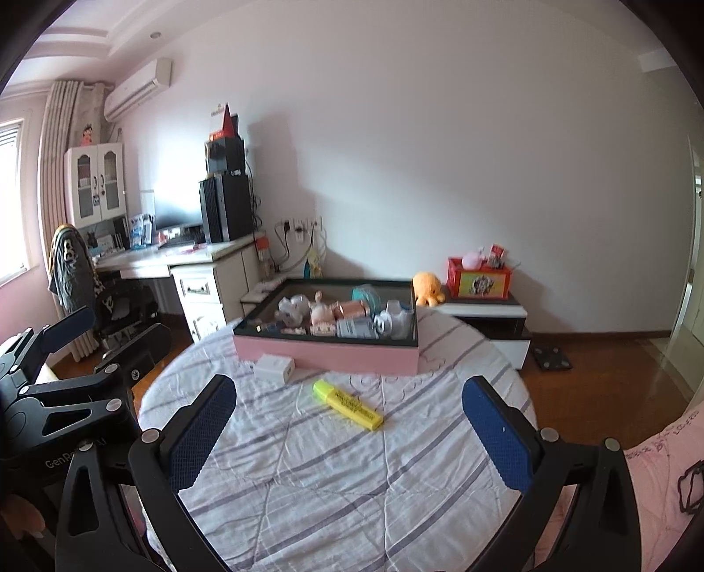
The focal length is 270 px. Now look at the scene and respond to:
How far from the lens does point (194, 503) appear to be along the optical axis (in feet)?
0.585

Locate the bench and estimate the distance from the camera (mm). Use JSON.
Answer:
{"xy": [335, 493], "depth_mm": 208}

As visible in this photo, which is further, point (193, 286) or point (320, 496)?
point (193, 286)

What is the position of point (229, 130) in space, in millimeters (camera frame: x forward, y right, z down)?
(1177, -647, -948)

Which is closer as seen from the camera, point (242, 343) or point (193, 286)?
point (242, 343)

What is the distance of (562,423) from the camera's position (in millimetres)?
910

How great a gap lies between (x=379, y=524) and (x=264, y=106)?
1.866 m

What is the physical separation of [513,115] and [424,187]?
75.3cm

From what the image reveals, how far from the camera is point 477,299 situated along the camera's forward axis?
1.310m

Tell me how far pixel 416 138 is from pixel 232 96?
3.987 feet

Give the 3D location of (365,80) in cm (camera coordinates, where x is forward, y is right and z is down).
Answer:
(115.5, 10.4, -124.9)

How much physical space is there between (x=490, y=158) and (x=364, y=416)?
1526mm

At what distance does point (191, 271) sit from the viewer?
1.171 m

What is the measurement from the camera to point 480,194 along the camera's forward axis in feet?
4.280

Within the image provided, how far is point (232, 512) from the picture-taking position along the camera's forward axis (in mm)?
178

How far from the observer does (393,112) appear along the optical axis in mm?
1214

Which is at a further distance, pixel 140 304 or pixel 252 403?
pixel 140 304

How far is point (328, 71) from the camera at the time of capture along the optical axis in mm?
1158

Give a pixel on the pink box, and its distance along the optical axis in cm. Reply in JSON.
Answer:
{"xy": [326, 354], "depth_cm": 37.7}
